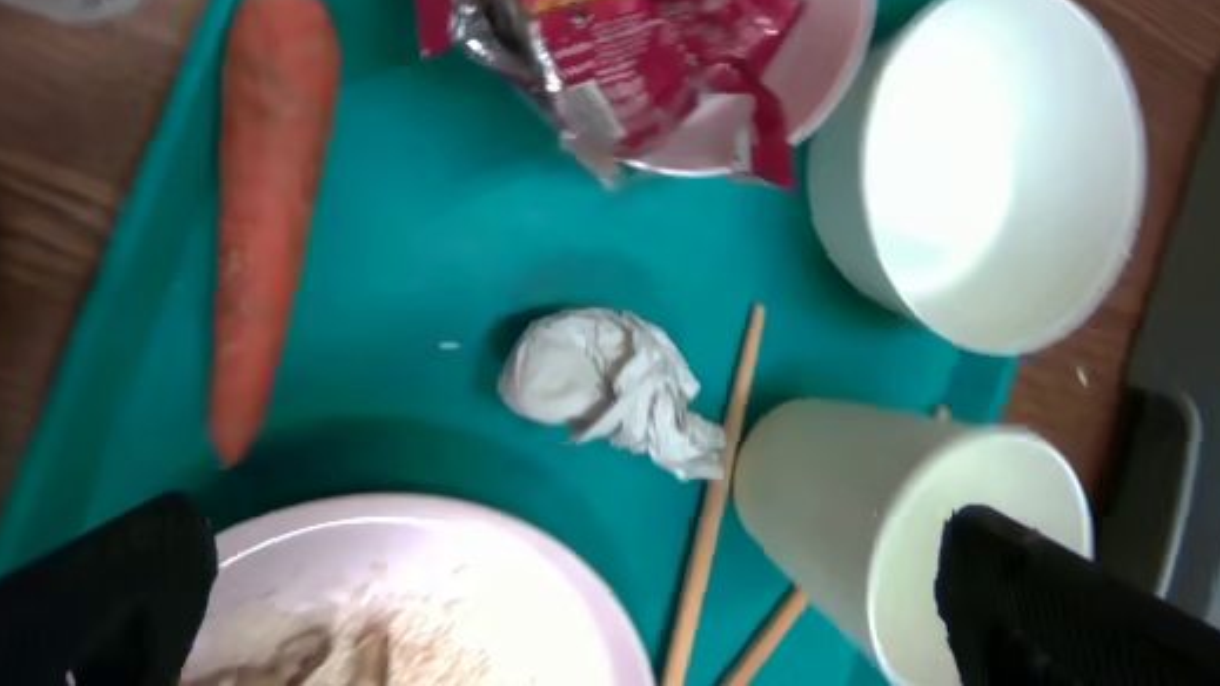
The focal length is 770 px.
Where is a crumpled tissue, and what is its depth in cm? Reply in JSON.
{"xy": [612, 379], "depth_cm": 22.3}
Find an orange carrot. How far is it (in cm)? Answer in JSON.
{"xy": [271, 214], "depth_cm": 19.8}
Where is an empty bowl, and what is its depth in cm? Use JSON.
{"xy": [990, 158], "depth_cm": 28.7}
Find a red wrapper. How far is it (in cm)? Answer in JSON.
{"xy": [612, 15], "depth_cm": 19.2}
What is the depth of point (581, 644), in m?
0.23
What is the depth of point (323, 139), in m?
0.20
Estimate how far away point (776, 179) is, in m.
0.20
